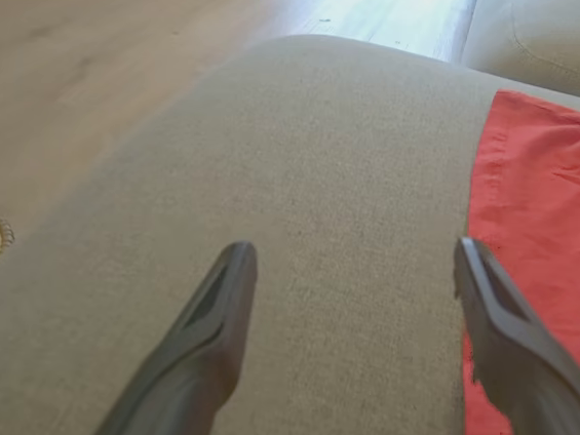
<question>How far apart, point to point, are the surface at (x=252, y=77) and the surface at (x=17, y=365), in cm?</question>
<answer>26.6</answer>
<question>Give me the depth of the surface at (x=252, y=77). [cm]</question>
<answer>40.5</answer>
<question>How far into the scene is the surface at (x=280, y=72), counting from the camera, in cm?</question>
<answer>40.9</answer>
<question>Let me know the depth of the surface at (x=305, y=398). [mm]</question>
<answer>203</answer>
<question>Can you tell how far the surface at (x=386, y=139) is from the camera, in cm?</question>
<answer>33.1</answer>
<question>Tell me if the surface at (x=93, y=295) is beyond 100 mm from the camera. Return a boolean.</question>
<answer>True</answer>
